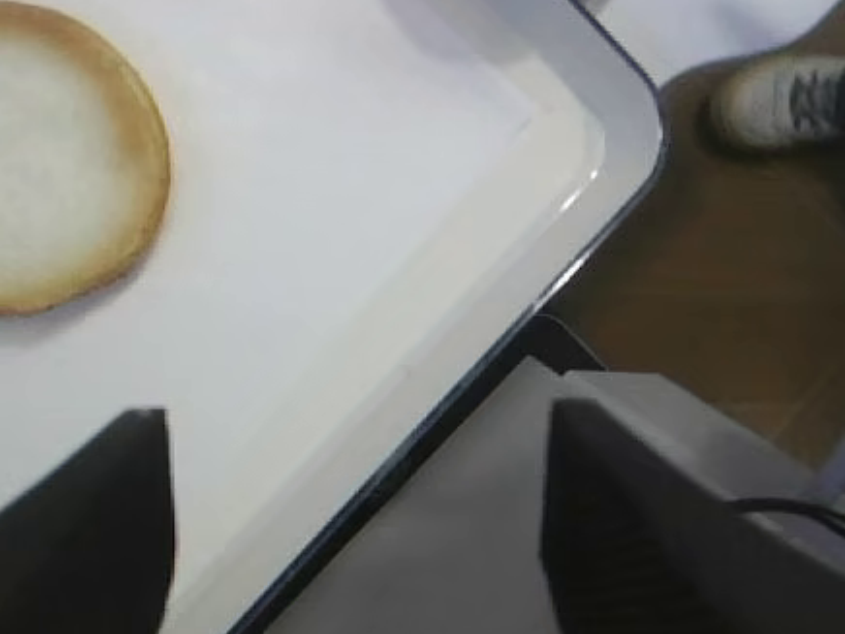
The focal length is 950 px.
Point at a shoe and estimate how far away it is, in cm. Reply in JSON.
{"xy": [778, 105], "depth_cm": 116.8}
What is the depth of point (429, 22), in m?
0.324
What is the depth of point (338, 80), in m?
0.318
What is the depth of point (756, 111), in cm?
118.9
